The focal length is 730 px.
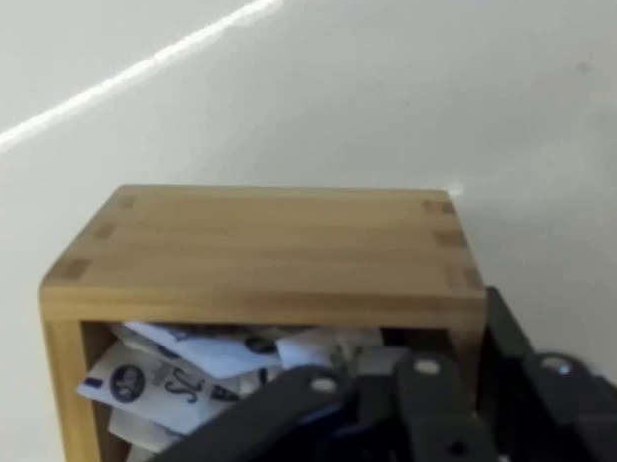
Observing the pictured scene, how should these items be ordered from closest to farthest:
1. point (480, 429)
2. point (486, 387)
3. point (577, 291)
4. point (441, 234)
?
point (480, 429) < point (486, 387) < point (441, 234) < point (577, 291)

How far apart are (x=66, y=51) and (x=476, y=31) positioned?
13.9 centimetres

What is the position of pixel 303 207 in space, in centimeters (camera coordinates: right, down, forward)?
(-0.1, -0.6, 18.0)

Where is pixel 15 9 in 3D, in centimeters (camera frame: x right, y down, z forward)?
(-9.8, -7.4, 24.9)

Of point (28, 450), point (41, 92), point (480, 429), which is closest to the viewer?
point (480, 429)

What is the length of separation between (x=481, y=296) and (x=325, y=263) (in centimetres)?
3.3

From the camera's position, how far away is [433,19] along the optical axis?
24.4cm

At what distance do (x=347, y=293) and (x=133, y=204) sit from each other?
6.5 cm

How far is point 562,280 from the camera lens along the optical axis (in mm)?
285

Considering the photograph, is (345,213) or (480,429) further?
(345,213)

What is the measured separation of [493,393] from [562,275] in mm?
158

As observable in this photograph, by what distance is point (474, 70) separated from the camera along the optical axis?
0.251 metres

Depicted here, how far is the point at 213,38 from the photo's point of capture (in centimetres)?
25.0

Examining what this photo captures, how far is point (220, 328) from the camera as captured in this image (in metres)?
0.156

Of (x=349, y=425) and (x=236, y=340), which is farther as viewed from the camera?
(x=236, y=340)

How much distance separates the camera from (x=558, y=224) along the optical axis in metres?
0.275

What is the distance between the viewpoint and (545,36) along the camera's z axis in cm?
24.5

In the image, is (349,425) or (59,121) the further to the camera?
(59,121)

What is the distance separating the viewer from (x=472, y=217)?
10.84 inches

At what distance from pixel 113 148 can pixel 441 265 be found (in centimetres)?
15.7

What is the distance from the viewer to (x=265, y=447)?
10.2cm

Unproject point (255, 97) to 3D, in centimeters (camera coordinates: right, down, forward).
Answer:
(-1.8, -4.7, 25.9)
